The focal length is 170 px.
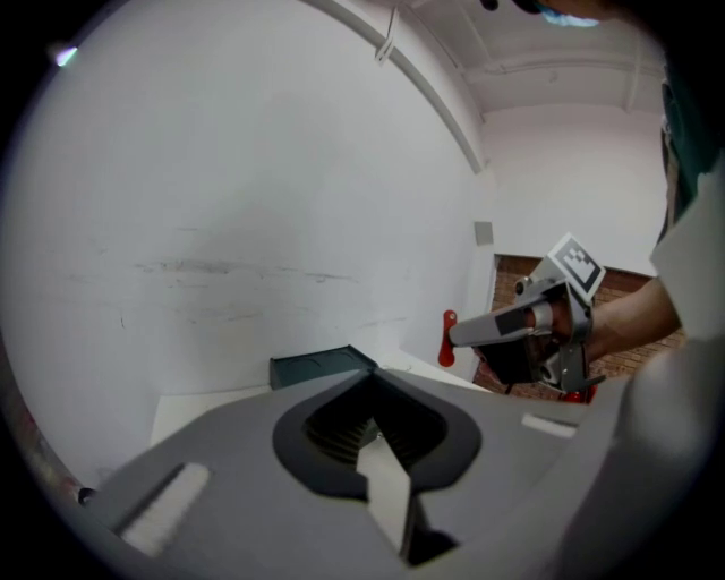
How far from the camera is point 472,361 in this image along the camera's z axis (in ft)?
4.470

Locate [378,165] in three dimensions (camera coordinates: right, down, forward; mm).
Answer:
(50, -403, 484)

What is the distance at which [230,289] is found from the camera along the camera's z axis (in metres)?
0.293

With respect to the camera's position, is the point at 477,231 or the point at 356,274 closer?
the point at 356,274

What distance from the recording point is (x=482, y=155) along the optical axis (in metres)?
1.139

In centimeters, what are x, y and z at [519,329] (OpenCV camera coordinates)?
(14.3, 3.6, 12.3)

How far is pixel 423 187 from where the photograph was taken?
659 mm

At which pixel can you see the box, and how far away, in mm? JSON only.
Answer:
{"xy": [320, 366], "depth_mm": 388}

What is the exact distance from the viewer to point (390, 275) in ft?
1.964

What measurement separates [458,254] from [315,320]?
993 millimetres

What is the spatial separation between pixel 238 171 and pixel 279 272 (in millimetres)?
230

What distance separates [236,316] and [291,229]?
0.733 ft

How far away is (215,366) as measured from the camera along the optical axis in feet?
0.922

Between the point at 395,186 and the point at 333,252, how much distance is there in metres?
0.351

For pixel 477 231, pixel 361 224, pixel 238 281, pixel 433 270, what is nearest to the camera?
pixel 238 281

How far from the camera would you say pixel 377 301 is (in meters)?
0.576

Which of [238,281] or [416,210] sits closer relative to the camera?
[238,281]

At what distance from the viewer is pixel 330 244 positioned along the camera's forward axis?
0.425m
